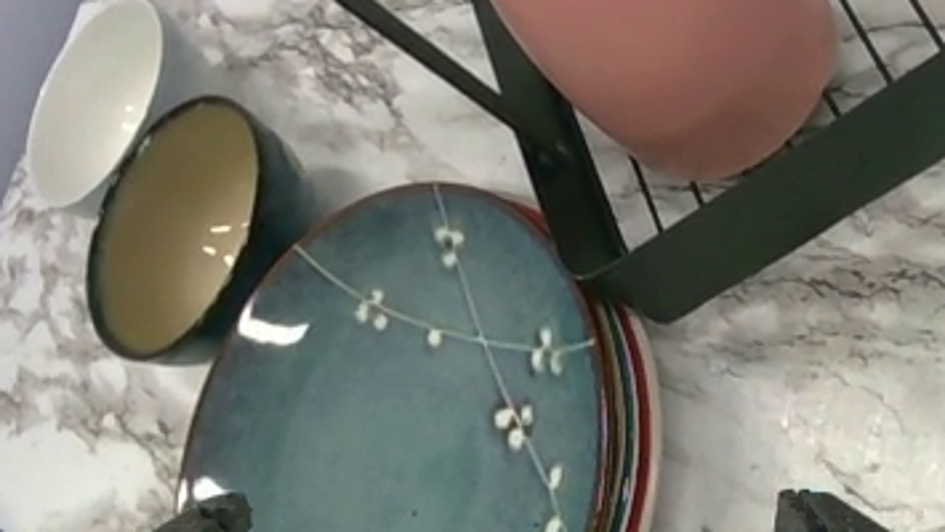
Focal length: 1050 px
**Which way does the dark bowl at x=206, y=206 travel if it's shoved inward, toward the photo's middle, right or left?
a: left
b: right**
b

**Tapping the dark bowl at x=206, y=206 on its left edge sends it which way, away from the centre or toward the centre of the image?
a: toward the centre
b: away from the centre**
a

